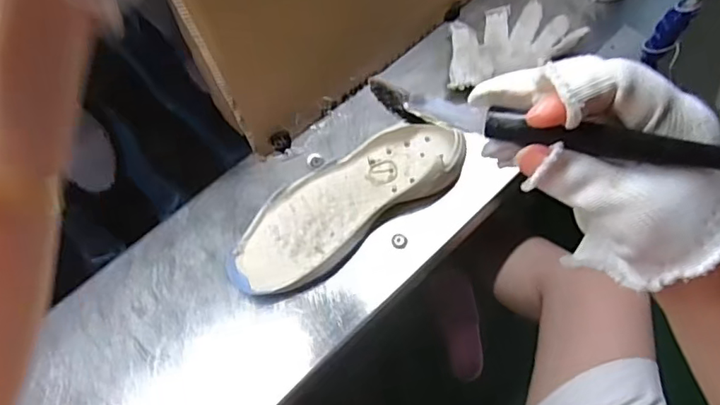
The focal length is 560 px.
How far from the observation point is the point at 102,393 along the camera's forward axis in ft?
1.83

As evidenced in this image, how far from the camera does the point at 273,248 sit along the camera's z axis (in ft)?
1.96

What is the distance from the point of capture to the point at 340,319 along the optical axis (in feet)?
1.89

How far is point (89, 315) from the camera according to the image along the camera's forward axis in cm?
59.5

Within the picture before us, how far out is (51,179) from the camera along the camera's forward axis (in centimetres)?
24.9

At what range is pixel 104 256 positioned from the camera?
0.67m

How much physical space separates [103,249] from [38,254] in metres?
0.46

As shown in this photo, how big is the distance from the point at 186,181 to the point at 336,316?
354mm

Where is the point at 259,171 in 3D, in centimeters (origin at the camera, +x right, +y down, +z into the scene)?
(-11.6, -3.6, 66.0)

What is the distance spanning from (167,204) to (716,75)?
963 millimetres

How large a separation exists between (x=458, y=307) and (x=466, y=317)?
1.27 inches

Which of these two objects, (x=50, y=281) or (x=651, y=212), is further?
(x=50, y=281)

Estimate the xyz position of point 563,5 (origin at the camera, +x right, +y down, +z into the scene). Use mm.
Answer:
(296, -286, 803)

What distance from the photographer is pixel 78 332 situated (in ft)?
1.93

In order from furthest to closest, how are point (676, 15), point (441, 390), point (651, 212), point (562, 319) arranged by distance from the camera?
point (441, 390)
point (562, 319)
point (676, 15)
point (651, 212)

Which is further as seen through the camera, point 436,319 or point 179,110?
point 436,319

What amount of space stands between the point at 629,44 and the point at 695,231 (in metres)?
0.54

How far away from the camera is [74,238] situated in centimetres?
67.6

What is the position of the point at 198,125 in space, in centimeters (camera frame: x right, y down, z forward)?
(-20.5, -9.8, 72.9)

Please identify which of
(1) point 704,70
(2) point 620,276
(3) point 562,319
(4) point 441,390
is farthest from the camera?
(4) point 441,390

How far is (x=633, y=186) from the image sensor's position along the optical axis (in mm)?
230

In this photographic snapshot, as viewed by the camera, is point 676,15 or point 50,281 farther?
point 676,15

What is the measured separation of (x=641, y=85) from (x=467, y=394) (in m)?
1.06
